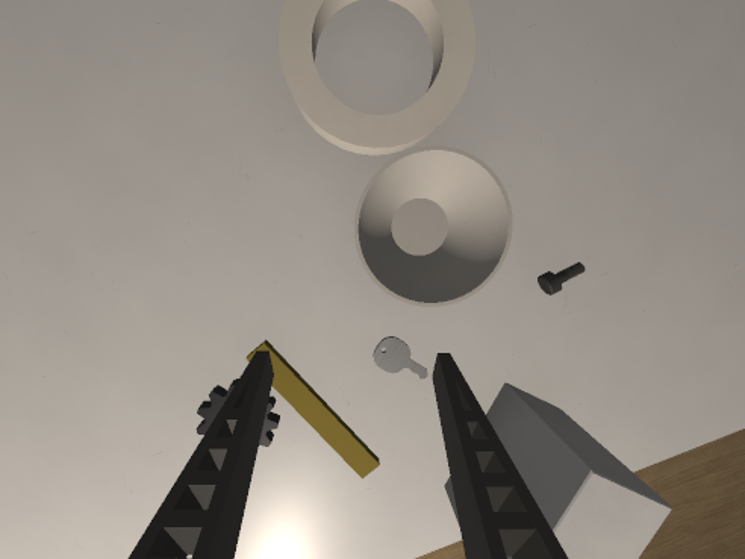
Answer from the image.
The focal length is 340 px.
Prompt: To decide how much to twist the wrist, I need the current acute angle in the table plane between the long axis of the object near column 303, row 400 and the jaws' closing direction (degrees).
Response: around 49°

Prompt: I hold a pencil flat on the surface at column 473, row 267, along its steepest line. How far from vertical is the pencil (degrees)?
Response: around 31°

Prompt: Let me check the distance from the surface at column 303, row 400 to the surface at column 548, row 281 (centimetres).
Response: around 18.9cm

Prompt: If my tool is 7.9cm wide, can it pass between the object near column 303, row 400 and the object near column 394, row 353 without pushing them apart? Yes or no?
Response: no

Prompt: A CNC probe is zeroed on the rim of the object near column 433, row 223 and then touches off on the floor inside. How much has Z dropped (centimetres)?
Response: around 3.7cm

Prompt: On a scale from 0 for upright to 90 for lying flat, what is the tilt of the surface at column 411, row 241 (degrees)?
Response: around 90°

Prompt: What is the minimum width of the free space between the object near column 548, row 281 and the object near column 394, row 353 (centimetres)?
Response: around 10.0cm

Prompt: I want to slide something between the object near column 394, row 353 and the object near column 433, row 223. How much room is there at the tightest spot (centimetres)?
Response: around 4.6cm

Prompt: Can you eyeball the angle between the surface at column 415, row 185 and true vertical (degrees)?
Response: around 40°

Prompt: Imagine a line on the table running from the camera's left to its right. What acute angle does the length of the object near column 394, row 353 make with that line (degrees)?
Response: around 34°

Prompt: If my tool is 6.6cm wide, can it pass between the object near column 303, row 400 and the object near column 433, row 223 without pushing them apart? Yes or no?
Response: yes

